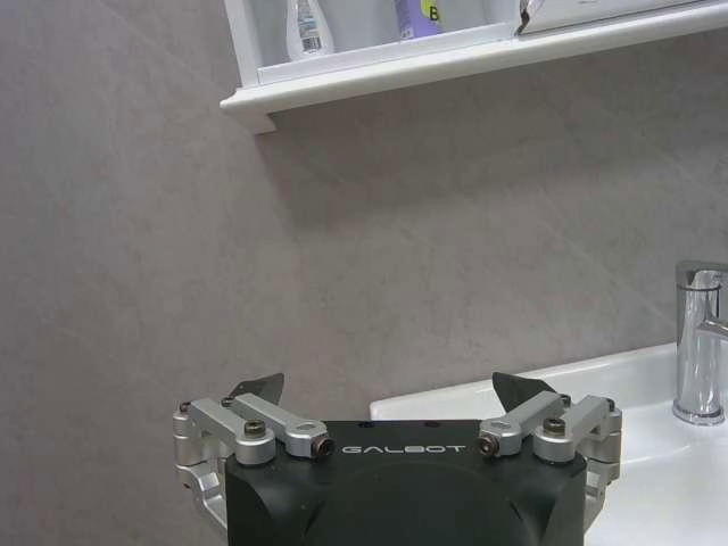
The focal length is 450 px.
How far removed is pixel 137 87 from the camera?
1.725 ft

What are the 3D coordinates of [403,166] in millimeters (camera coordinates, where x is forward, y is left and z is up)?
(548, -42, 136)

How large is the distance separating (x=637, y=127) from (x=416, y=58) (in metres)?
0.315

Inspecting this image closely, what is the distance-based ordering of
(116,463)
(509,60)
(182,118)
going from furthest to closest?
(116,463) → (182,118) → (509,60)

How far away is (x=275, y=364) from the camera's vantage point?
582 millimetres

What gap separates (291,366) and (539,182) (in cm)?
39.2

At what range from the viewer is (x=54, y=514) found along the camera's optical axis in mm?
606

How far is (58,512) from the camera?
1.985ft

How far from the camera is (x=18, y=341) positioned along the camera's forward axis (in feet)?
1.861

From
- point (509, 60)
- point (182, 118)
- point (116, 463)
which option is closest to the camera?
point (509, 60)

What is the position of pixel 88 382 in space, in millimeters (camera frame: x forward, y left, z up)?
(578, 366, -137)

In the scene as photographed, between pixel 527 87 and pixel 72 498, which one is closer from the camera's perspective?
pixel 527 87

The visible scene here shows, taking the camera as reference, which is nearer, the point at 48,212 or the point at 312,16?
the point at 312,16

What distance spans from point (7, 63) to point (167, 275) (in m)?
0.303

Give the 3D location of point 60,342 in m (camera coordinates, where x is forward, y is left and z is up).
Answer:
(0.569, 0.396, -0.084)

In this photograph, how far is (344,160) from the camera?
1.786ft

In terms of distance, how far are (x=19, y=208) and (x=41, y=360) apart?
0.635 ft

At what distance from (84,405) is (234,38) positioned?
1.618ft

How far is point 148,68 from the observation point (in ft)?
1.716

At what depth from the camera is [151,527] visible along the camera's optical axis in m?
0.612

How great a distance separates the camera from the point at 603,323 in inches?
23.13

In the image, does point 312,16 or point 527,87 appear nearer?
point 312,16

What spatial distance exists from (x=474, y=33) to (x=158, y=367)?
536 mm
